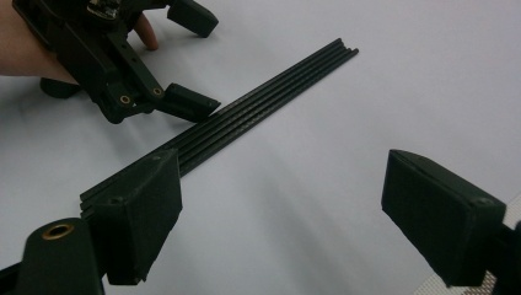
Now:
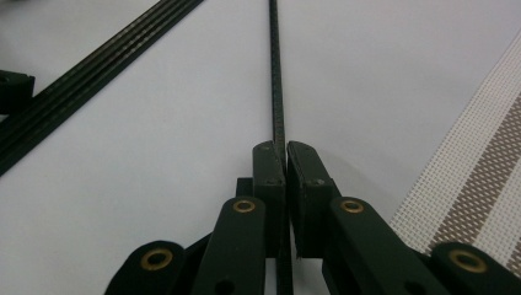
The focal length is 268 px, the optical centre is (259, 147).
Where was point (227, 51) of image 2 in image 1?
[347, 111]
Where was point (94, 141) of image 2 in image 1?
[249, 155]
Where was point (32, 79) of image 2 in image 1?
[219, 104]
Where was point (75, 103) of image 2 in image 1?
[238, 125]
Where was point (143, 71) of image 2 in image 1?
[284, 112]
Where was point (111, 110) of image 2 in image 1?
[261, 135]
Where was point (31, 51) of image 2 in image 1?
[205, 78]
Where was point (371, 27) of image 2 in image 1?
[456, 118]
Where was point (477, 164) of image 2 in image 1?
out of view
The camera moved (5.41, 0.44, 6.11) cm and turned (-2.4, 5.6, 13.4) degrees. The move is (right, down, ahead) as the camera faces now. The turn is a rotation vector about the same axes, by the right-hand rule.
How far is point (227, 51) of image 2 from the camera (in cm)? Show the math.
Match in image 1: (347, 111)
Lens distortion: small
With the camera's turn undone = (347, 111) rotated by (2.4, -5.6, -13.4) degrees = (308, 85)
Parallax in x = 308 - 227 = 81 px
Pixels from centre = 308 - 259 = 49 px
Depth = (focal length × move right - pixels from centre × move ahead) / parallax = (268 × 5.41 - 49 × 6.11) / 81 = (1449.88 - 299.39) / 81 = 1150.49 / 81 = 14.2 cm
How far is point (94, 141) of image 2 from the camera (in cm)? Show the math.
Match in image 1: (249, 155)
Lens distortion: small
With the camera's turn undone = (249, 155) rotated by (2.4, -5.6, -13.4) degrees = (224, 149)
Parallax in x = 224 - 94 = 130 px
Pixels from centre = 224 - 259 = -35 px
Depth = (focal length × move right - pixels from centre × move ahead) / parallax = (268 × 5.41 - (-35) × 6.11) / 130 = (1449.88 - (-213.85)) / 130 = 1663.73 / 130 = 12.8 cm
